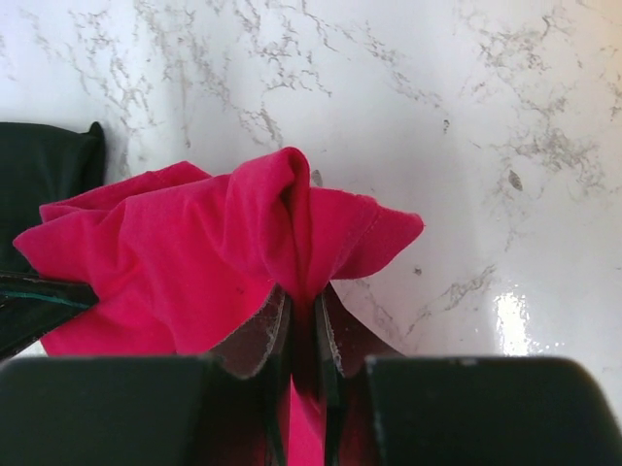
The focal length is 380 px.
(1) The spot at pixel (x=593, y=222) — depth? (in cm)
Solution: 21.5
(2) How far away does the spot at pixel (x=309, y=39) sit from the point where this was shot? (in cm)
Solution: 28.4
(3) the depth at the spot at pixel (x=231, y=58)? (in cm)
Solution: 30.8
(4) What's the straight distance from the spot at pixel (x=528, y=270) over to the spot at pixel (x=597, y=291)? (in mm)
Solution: 36
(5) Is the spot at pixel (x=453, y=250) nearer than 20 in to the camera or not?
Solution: Yes
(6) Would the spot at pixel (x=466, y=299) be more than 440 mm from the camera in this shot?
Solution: No
